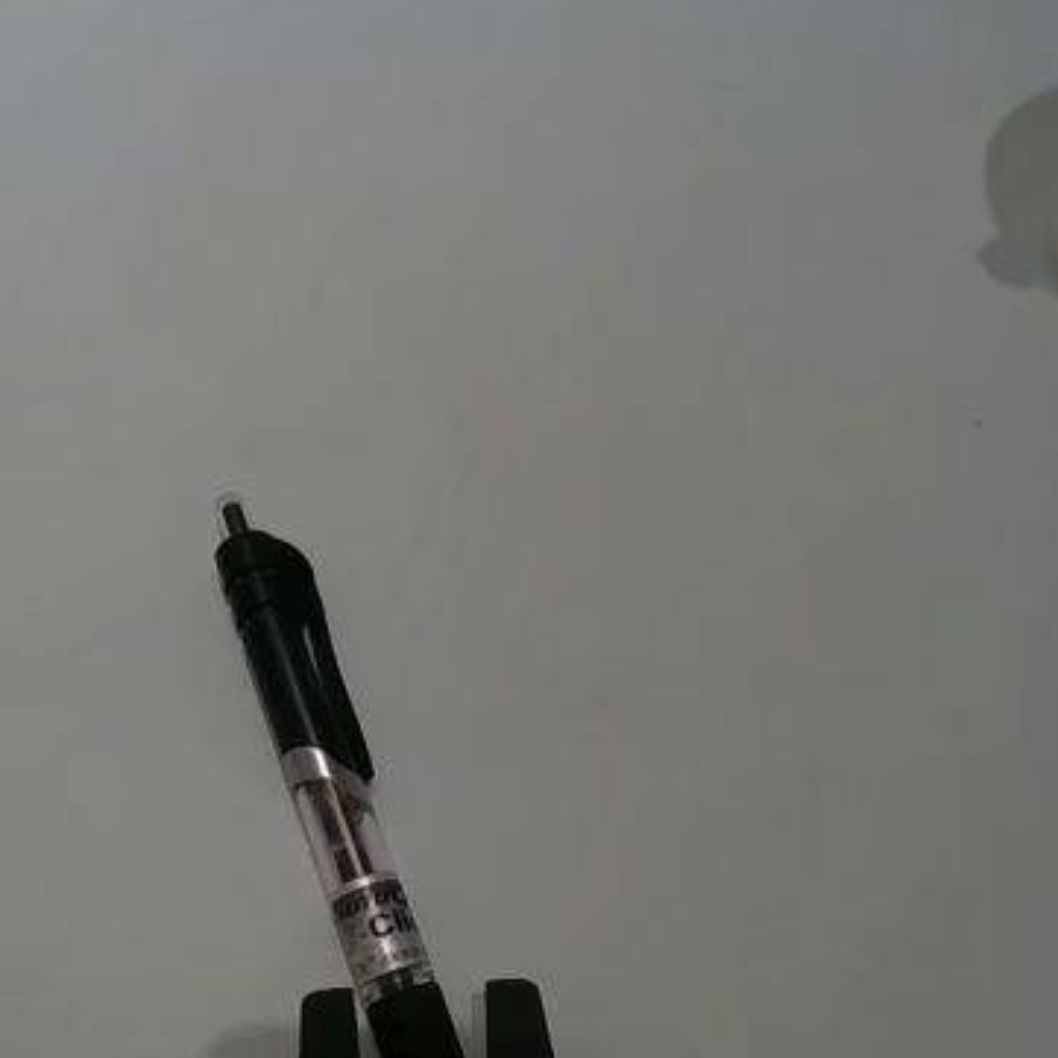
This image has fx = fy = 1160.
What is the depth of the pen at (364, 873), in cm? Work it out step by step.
True size ≈ 1.2 cm
Edge pixels: (324, 886), (391, 865)
Size in the image = √((391 - 324)² + (886 - 865)²) = 70 px
Distance = focal length × true size / size in the image = 1160 × 1.2 / 70 = 19.9 cm
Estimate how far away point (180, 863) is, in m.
0.202
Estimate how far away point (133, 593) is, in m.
0.217
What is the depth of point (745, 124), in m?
0.273
